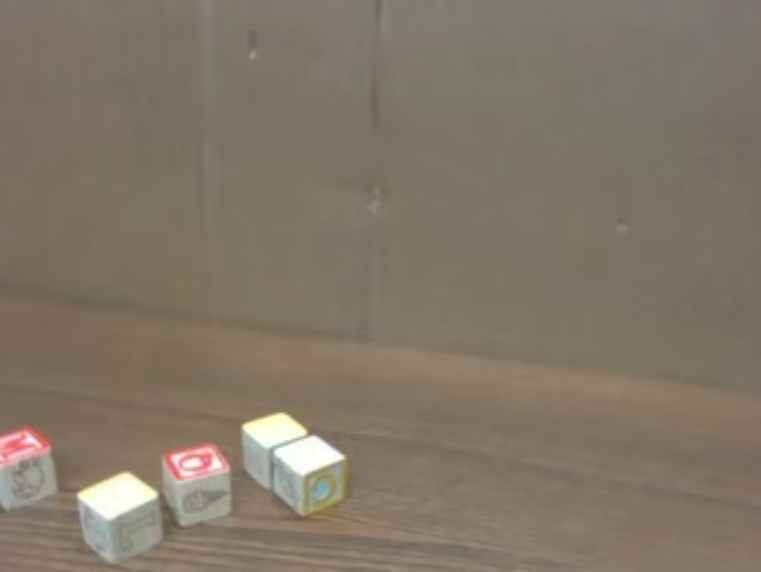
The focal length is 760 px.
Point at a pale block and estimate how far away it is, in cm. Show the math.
Location: (118, 502)
Opposite edges: (82, 532), (158, 502)
Apparent span = √((158 − 82)² + (532 − 502)²) = 82 px
True span ≈ 4.3 cm
Distance from the camera = focal length × true span / apparent span = 760 × 4.3 / 82 = 39.9 cm
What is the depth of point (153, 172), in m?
0.651
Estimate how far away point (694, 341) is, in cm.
59.3
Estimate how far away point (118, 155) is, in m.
0.654
